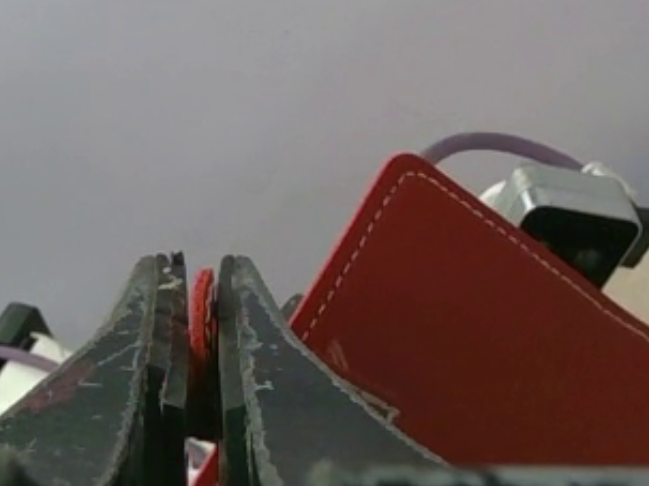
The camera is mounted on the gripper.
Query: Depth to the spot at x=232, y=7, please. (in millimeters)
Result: 712
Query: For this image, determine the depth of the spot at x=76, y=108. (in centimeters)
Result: 71.9
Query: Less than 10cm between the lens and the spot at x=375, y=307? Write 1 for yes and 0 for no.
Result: 0
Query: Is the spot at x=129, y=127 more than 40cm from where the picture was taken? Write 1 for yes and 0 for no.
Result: 1
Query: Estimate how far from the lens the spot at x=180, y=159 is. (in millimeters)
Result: 756
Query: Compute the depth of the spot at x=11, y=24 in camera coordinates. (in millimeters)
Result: 681
